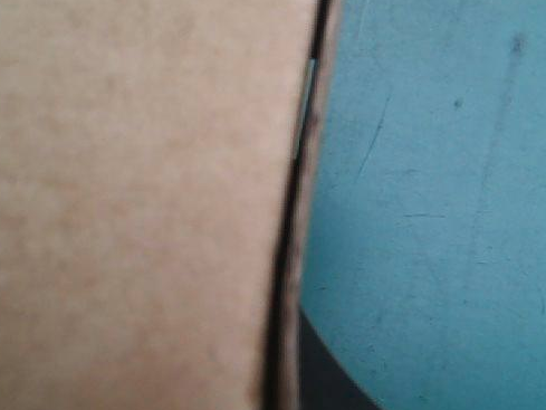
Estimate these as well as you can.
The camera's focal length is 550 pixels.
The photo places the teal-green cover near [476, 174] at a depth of 260 millimetres.
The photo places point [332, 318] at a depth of 265 millimetres.
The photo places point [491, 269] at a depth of 263 millimetres.
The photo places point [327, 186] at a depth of 262 millimetres.
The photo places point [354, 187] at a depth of 262 millimetres.
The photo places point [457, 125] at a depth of 260 millimetres.
